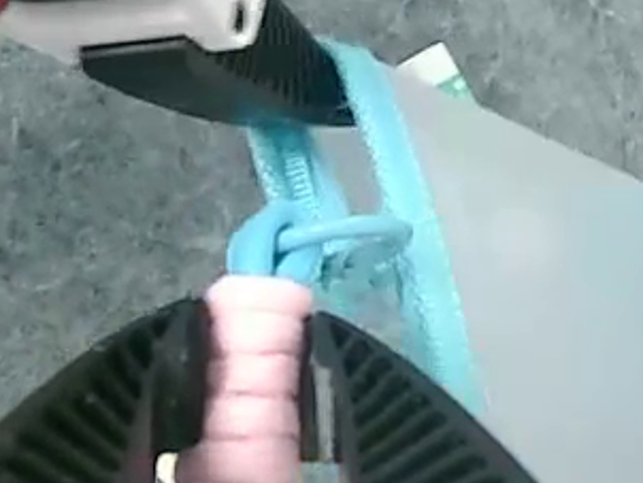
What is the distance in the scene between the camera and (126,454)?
10.3 cm

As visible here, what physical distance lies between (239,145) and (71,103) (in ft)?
0.180

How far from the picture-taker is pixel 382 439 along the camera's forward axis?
10.8 centimetres

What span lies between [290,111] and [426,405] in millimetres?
76

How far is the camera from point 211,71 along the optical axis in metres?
0.149

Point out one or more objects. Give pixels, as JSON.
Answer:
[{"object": "translucent blue pouch", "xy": [573, 307]}]

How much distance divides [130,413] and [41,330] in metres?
0.196

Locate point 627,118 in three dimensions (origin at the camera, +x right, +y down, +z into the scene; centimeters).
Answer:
(11.2, -4.5, 35.1)

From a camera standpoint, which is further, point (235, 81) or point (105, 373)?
point (235, 81)

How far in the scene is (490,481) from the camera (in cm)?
10.0

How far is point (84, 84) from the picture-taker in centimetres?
30.2

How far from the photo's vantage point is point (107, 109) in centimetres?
30.4

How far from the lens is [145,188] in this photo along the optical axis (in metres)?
0.305

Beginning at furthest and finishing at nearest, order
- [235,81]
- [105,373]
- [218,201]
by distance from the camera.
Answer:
[218,201] → [235,81] → [105,373]

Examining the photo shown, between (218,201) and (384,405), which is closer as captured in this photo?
(384,405)

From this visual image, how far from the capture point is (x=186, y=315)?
128 mm

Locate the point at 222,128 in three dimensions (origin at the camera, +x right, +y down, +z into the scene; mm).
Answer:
(-32, -37, 312)

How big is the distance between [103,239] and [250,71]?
0.519 ft
